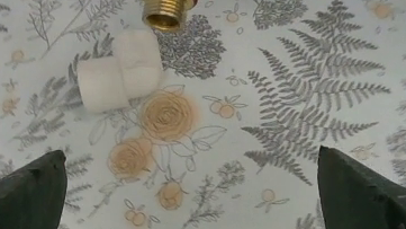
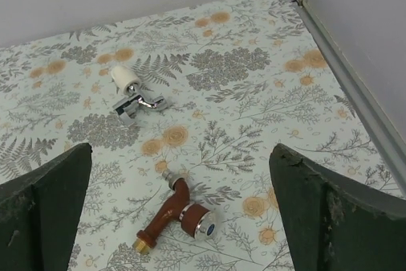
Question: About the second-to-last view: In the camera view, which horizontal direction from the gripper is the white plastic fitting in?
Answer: left

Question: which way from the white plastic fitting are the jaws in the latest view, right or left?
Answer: right

